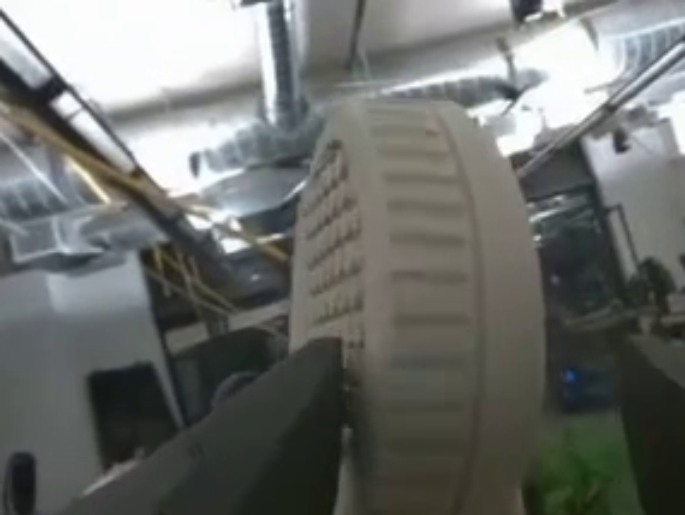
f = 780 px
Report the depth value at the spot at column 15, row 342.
4.99 metres
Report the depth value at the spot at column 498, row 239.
0.11 metres
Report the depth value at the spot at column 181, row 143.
4.56 metres
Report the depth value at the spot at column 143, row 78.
3.97 metres
